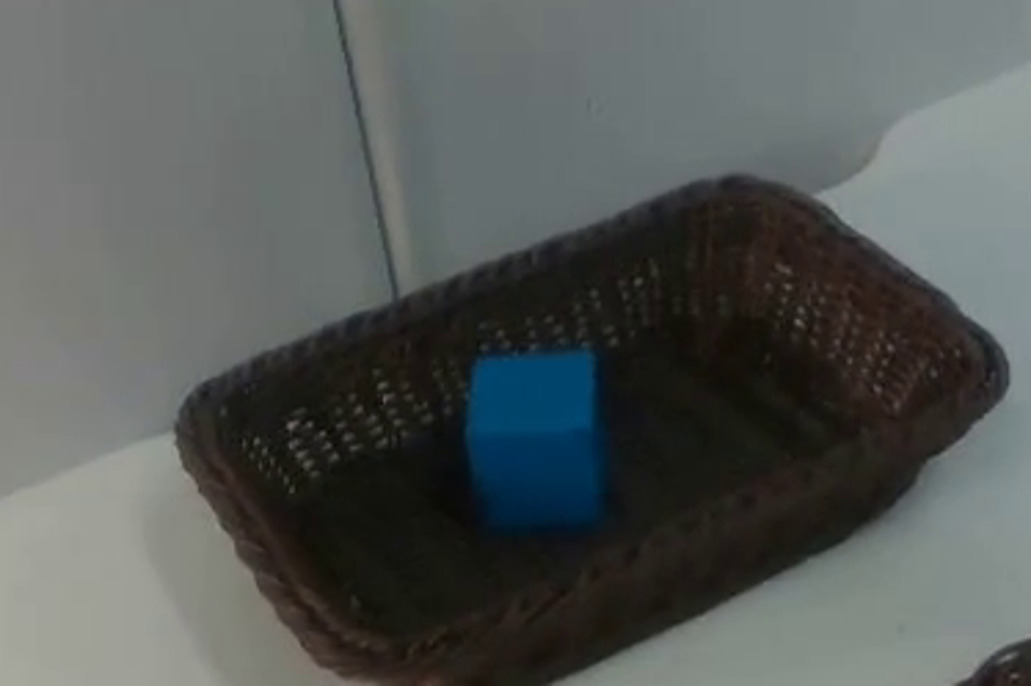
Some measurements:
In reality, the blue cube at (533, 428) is 51 mm wide.
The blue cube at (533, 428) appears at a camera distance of 638 mm.
